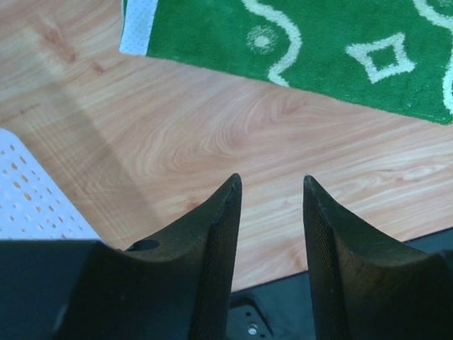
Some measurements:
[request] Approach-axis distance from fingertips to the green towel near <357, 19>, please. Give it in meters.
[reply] around 0.123 meters
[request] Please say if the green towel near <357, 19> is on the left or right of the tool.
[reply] right
